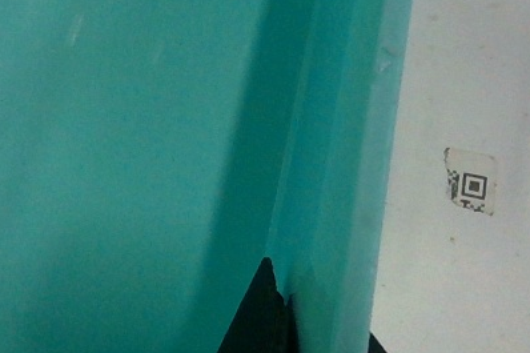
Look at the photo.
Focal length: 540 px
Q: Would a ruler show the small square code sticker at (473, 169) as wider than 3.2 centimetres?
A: nope
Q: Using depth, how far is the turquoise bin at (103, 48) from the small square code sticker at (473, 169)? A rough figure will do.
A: Looks like 13 centimetres.
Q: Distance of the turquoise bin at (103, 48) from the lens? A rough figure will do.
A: It's about 18 centimetres away.
